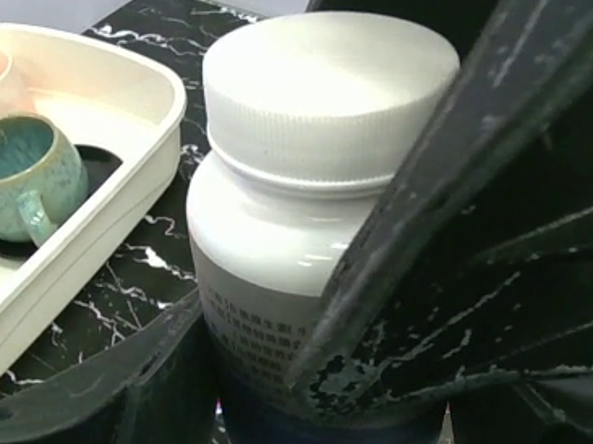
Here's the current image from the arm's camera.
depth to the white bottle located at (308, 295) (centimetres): 9.2
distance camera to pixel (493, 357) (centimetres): 8.8
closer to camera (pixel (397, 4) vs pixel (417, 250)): pixel (417, 250)
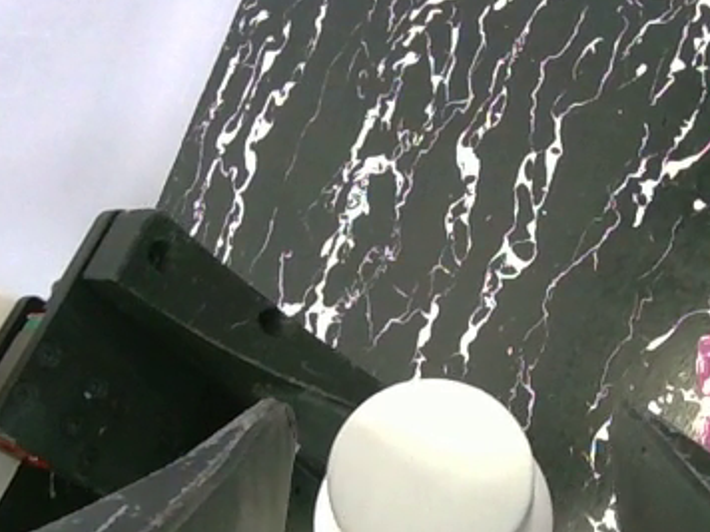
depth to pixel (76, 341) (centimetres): 18.5
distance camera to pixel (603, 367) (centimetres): 40.1
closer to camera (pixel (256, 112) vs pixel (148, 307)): pixel (148, 307)
